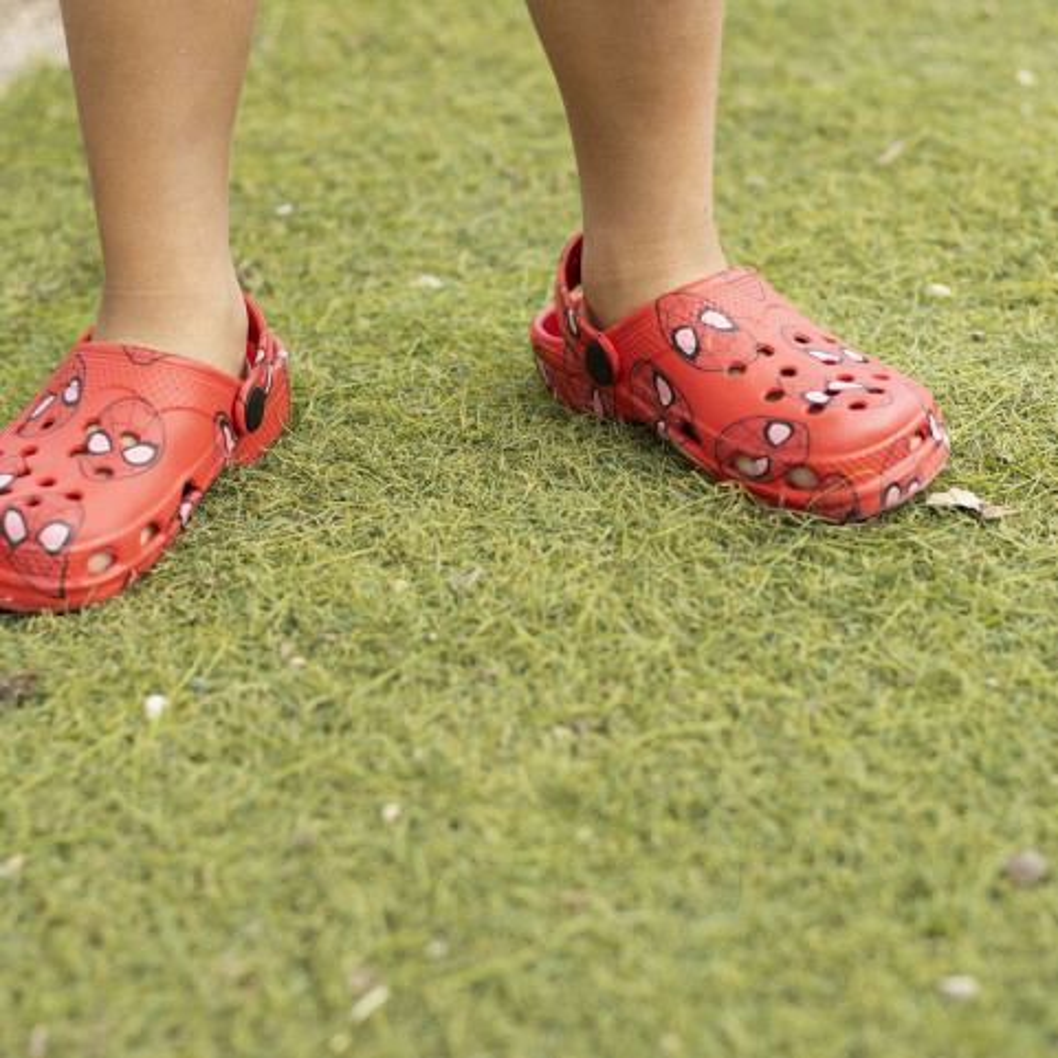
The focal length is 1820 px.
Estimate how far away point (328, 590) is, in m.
0.668
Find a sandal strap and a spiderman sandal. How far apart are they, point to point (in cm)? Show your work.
Sandal strap: pixel (579, 322), depth: about 72.5 cm
Spiderman sandal: pixel (746, 394), depth: about 68.8 cm
Difference in the image plane: about 7.0 cm
Depth difference = 72.5 - 68.8 = 3.7 cm
Total distance = sqrt(difference in the image plane^2 + depth difference^2) = sqrt(7.0^2 + 3.7^2) = 7.9 cm
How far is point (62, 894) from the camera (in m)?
0.569
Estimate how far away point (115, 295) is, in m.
0.699
